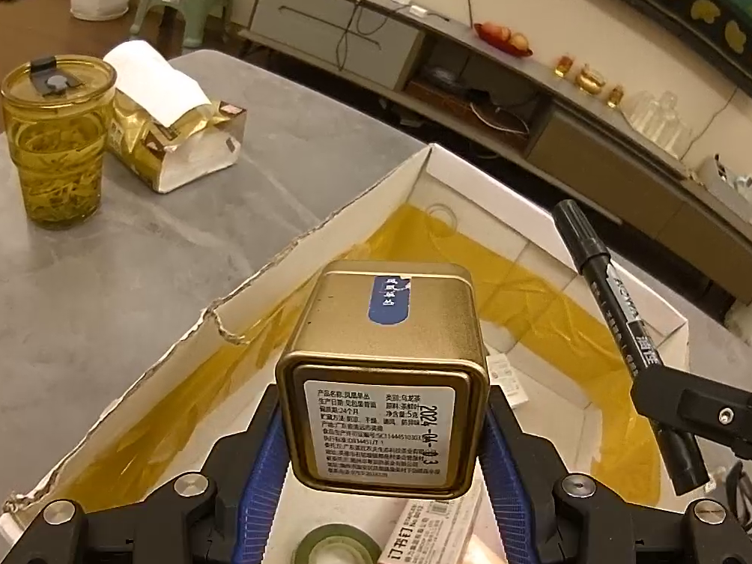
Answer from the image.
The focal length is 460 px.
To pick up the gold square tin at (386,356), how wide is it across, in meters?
0.046 m
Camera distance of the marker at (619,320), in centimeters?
15.9 cm
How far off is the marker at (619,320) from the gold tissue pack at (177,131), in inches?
13.1 in
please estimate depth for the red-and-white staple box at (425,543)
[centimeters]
20.5 cm
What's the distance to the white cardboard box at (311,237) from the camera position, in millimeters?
189 mm
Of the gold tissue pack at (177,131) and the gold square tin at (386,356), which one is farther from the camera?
The gold tissue pack
